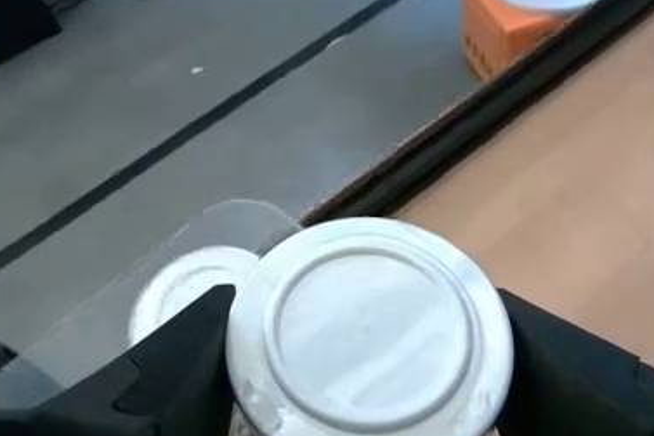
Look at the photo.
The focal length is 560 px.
Query: What's the camera depth reading for the round white-lidded jar at (x=368, y=350) in m?
Result: Roughly 0.084 meters
